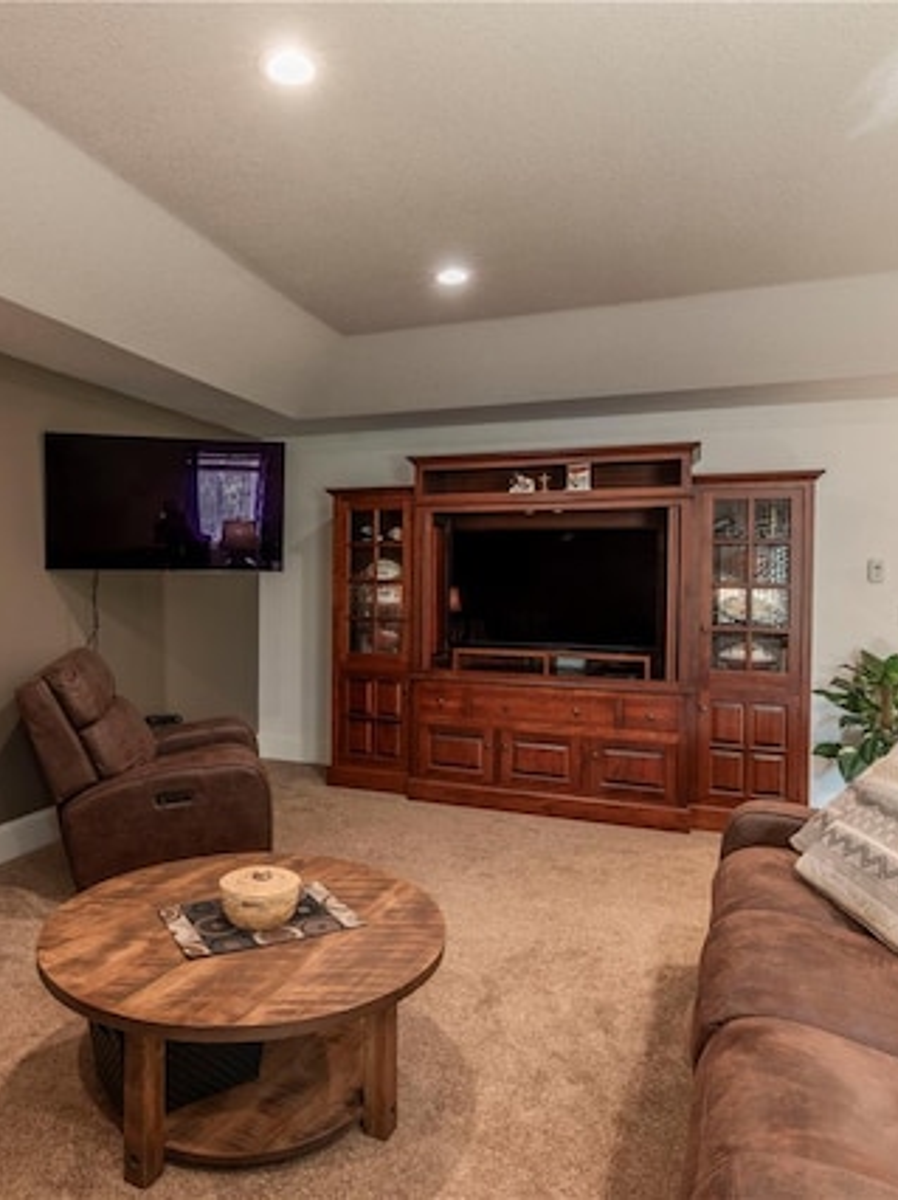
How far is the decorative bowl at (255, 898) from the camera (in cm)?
200.8
